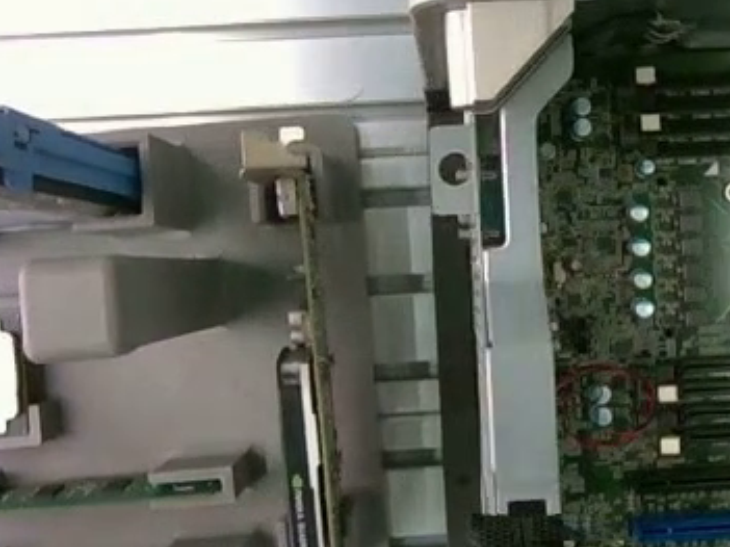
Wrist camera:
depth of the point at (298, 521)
The camera is 30.4 cm from the point at (298, 521).
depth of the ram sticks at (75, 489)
The camera is 37.5 cm from the ram sticks at (75, 489).
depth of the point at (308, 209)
The camera is 30.9 cm from the point at (308, 209).
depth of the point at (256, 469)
The camera is 37.7 cm from the point at (256, 469).
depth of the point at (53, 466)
The camera is 38.8 cm from the point at (53, 466).
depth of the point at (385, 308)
The camera is 38.0 cm from the point at (385, 308).
